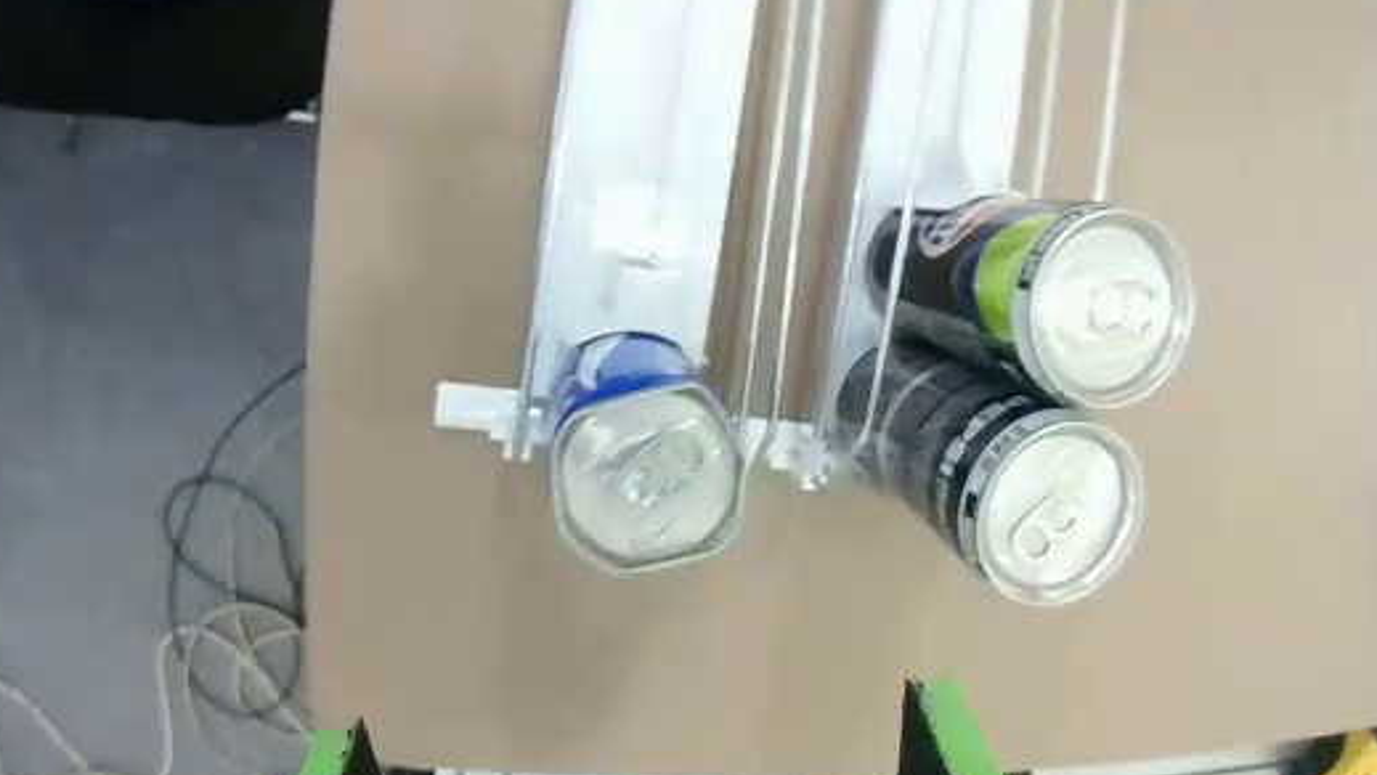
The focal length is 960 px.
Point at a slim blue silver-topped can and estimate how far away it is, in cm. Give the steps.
Pixel: (648, 471)
Edge pixels: (553, 449), (741, 449)
Size in the image = 741 − 553 = 188 px
Actual size ≈ 4.7 cm
Distance from the camera = focal length × actual size ÷ size in the image = 960 × 4.7 ÷ 188 = 24.0 cm
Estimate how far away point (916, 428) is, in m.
0.294
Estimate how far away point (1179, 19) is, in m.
0.353
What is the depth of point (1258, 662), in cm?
44.4
